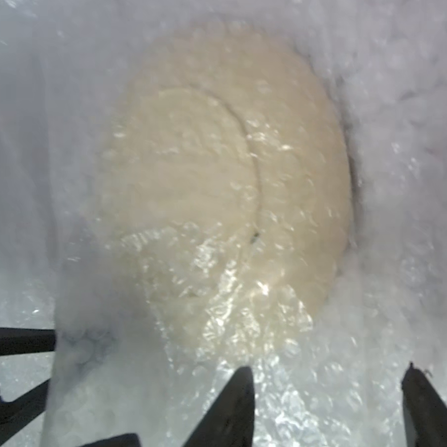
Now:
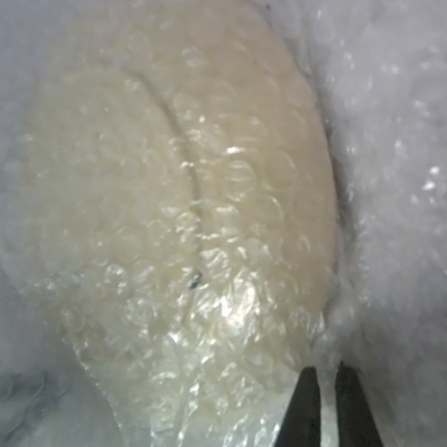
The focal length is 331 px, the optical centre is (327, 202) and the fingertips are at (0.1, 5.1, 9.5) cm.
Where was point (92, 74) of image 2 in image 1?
[181, 92]
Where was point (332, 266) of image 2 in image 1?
[345, 229]
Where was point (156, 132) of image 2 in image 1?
[229, 133]
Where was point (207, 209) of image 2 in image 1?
[265, 185]
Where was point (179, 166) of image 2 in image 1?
[246, 156]
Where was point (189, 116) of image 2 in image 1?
[256, 123]
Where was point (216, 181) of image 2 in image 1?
[272, 167]
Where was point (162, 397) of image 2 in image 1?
[212, 327]
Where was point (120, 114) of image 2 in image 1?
[201, 120]
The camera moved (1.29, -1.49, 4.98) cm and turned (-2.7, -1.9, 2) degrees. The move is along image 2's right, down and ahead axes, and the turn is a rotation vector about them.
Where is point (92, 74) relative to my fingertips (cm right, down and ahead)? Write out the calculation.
Match in image 1: (181, 92)
Lens distortion: small
Corrected for the turn = (181, 92) rotated by (2.7, 1.9, -2) degrees = (188, 81)
Disparity in x = 188 - 92 = 96 px
Pixels from centre = 188 - 327 = -139 px
Depth = (focal length * move right - pixels from centre * move ahead) / disparity = (331 * 1.29 - (-139) * 4.98) / 96 = (426.99 - (-692.22)) / 96 = 1119.21 / 96 = 11.7 cm
Right of the camera: about -8.3 cm
Down from the camera: about -4.2 cm
From the fingertips = (right, down, depth) - fingertips = (-8.3, -4.2, 11.7) - (0.1, 5.1, 9.5) = (-8.4, -9.3, 2.2) cm
Between the fingers? no
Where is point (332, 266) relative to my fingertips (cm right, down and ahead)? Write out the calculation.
Match in image 1: (345, 229)
Lens distortion: small
Corrected for the turn = (345, 229) rotated by (2.7, 1.9, -2) degrees = (357, 213)
Disparity in y = 213 - 266 = -53 px
Pixels from centre = 213 - 202 = 11 px
Depth = (focal length * move down - pixels from centre * move ahead) / disparity = (331 * (-1.49) - 11 * 4.98) / (-53) = (-493.19 - 54.78) / (-53) = -547.97 / (-53) = 10.3 cm
Right of the camera: about 0.1 cm
Down from the camera: about 1.8 cm
From the fingertips = (right, down, depth) - fingertips = (0.1, 1.8, 10.3) - (0.1, 5.1, 9.5) = (0.0, -3.3, 0.8) cm
Between the fingers? no
